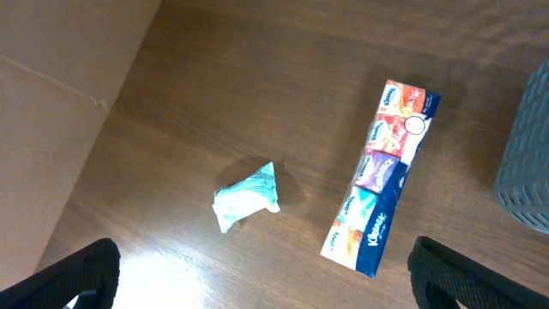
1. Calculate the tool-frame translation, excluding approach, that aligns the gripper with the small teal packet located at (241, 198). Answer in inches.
Left 2.1 inches / down 7.2 inches
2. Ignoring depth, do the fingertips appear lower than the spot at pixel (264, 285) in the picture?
No
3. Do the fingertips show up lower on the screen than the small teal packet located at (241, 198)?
Yes
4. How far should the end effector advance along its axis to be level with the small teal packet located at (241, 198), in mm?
293 millimetres
